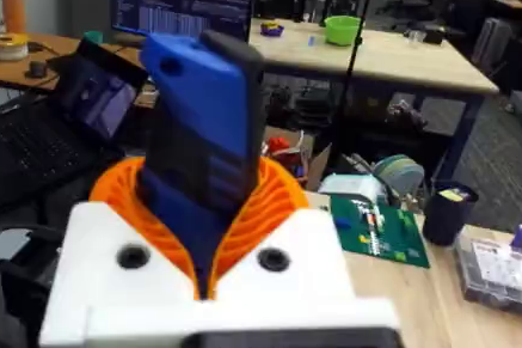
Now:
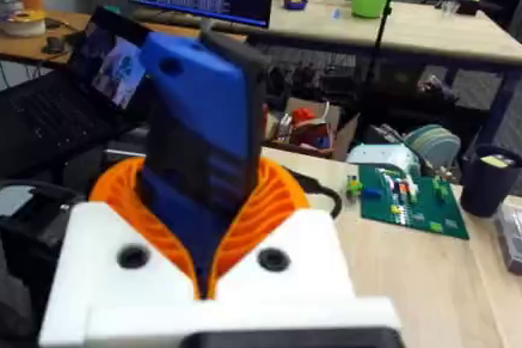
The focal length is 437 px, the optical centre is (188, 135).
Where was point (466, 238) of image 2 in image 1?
[427, 267]
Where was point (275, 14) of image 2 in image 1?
[253, 40]
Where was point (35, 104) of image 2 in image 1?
[20, 134]
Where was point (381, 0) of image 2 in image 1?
[353, 29]
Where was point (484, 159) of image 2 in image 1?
[442, 193]
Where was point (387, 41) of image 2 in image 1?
[358, 69]
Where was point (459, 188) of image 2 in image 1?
[421, 218]
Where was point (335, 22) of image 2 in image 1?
[309, 49]
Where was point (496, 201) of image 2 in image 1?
[454, 231]
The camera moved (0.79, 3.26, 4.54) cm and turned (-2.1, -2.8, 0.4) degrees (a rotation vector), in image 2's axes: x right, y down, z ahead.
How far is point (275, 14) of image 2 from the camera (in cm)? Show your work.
In image 1: (253, 40)
Lens distortion: small
With the camera's turn undone = (253, 40) rotated by (2.1, 2.8, -0.4) degrees = (275, 22)
Parallax in y = 22 − 14 = 8 px, too small to triangulate
Depth ≈ 265.0 cm
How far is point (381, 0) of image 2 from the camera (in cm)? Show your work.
In image 1: (353, 29)
Lens distortion: small
With the camera's turn undone = (353, 29) rotated by (2.1, 2.8, -0.4) degrees = (379, 8)
Parallax in y = 8 − 0 = 8 px, too small to triangulate
Depth ≈ 261.2 cm
